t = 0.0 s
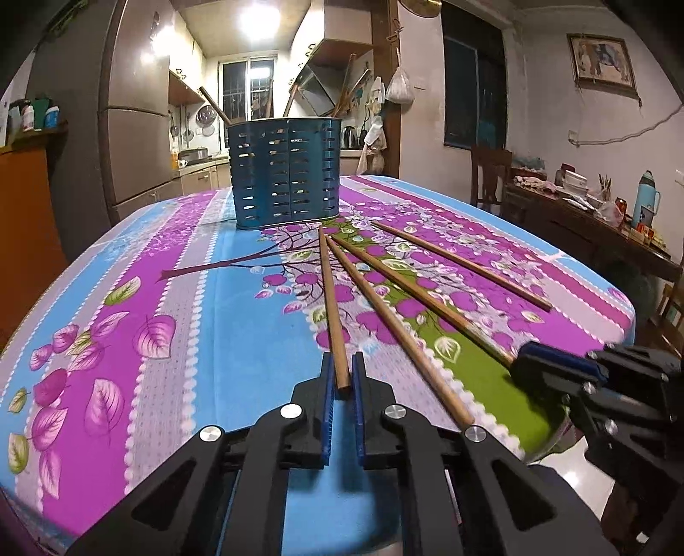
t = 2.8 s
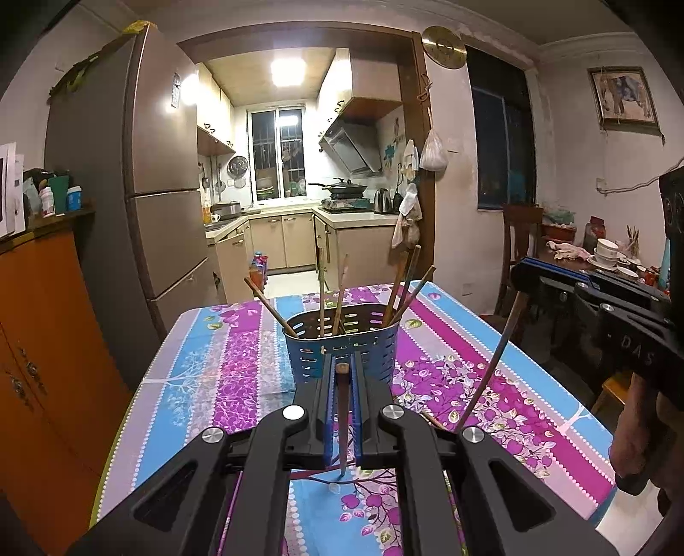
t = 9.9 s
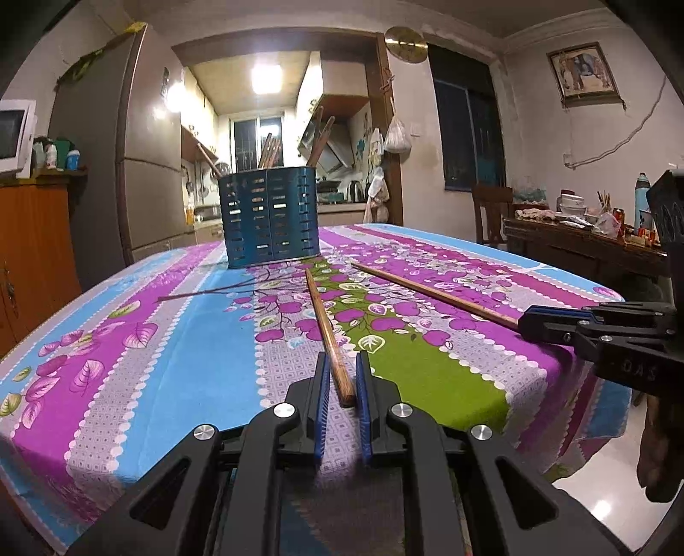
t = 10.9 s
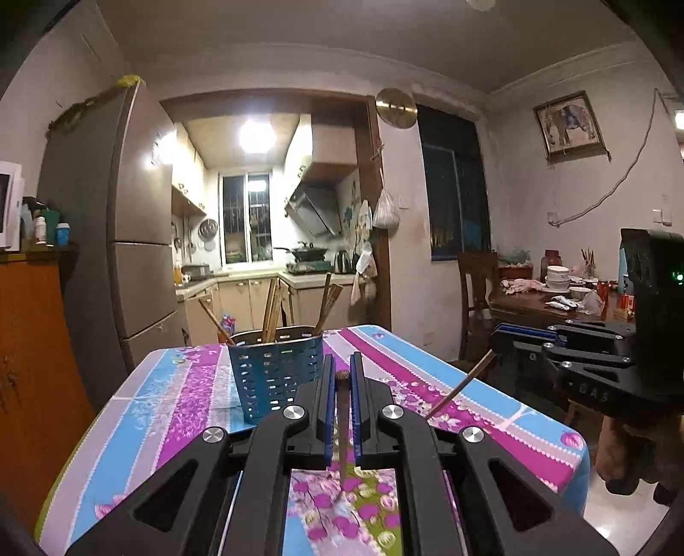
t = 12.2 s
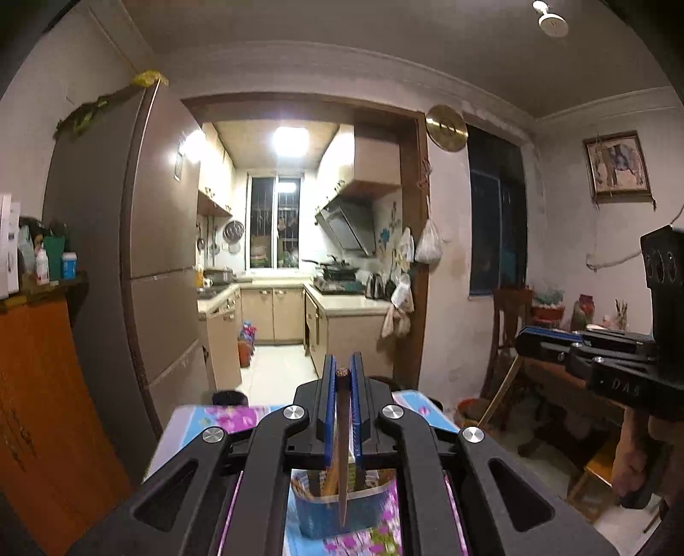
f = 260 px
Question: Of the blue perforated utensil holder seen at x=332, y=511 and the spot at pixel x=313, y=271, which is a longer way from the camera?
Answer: spot at pixel x=313, y=271

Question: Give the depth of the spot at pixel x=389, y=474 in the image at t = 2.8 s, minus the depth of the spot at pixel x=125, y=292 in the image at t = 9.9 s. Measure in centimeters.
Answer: -4.4

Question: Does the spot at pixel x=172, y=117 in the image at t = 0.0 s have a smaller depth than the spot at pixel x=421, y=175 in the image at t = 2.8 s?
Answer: Nope.

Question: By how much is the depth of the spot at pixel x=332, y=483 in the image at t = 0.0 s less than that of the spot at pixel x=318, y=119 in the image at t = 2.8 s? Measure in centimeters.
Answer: 275.2

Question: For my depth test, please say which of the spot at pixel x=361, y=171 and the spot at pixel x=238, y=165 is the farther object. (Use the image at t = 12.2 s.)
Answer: spot at pixel x=238, y=165

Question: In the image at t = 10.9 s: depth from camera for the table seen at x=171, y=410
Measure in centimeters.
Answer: 38.3

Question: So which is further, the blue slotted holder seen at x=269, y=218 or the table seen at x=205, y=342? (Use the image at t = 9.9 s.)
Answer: blue slotted holder

